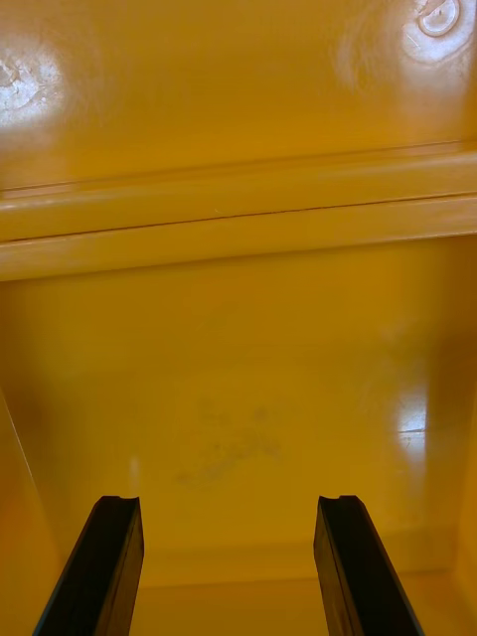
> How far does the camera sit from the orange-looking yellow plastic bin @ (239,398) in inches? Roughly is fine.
10 inches
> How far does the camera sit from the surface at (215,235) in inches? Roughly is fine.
6 inches
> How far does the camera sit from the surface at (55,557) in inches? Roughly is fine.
12 inches
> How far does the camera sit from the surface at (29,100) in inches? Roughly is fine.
8 inches
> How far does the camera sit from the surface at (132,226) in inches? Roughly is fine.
6 inches
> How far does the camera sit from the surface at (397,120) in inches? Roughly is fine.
8 inches
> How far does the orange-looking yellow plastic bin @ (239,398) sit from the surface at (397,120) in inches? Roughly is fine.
7 inches
